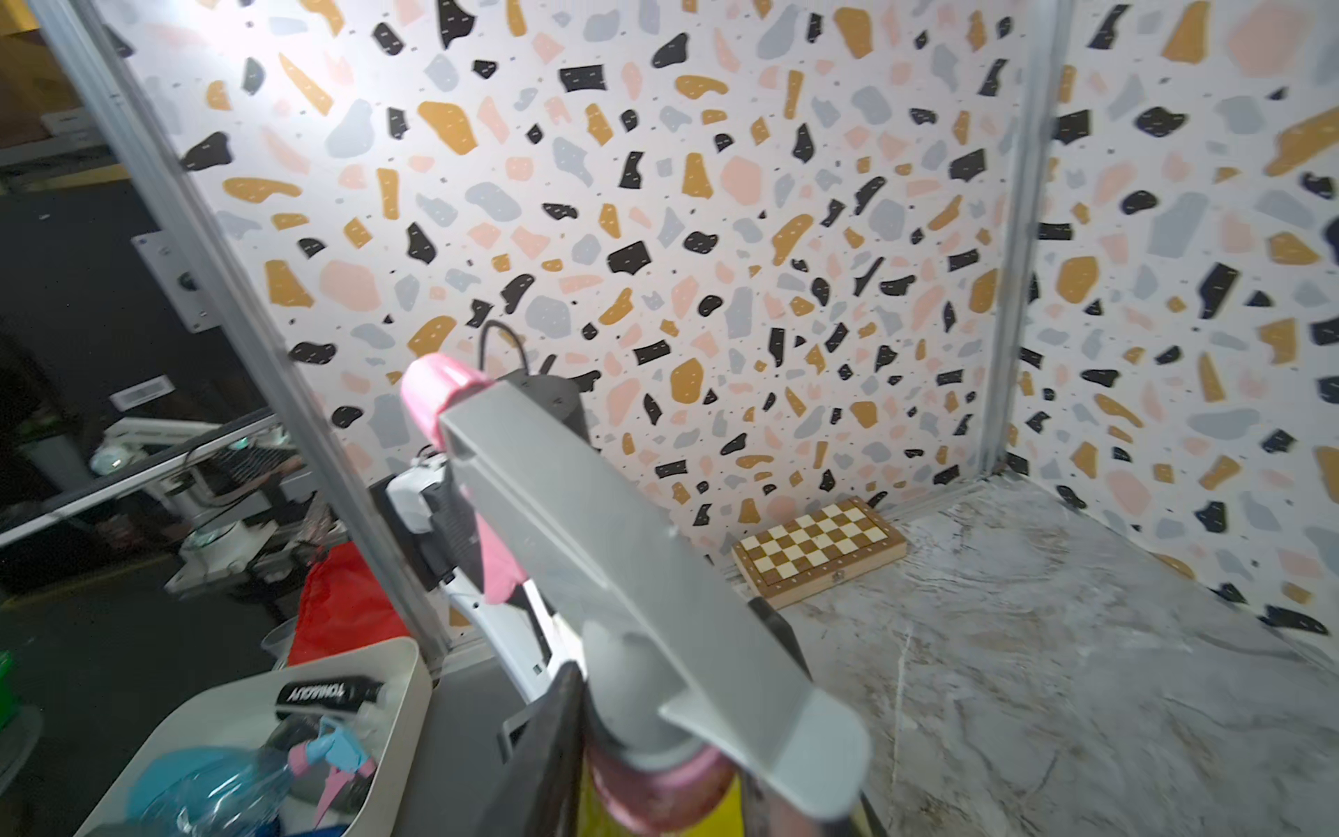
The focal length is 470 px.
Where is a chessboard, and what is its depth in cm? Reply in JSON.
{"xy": [839, 542], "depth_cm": 73.6}
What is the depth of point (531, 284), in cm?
60.1
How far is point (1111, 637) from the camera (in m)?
0.565
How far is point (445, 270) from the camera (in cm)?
57.1
